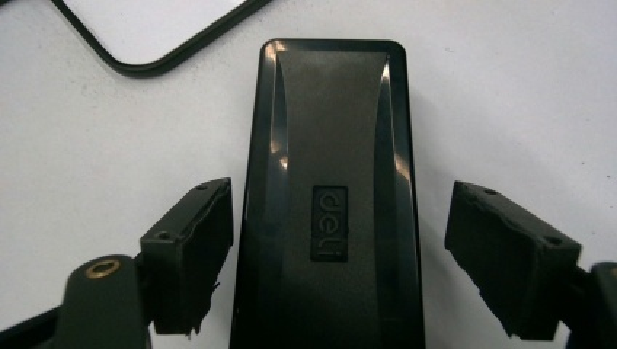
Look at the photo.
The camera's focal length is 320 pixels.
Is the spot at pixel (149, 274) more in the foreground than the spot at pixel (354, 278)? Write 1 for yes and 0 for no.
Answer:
1
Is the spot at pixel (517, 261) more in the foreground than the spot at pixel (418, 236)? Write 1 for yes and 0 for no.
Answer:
1
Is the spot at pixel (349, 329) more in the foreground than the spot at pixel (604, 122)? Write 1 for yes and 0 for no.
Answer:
1
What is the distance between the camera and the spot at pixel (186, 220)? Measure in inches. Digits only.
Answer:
2.7
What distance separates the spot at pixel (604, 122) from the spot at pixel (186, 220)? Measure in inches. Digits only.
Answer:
6.4
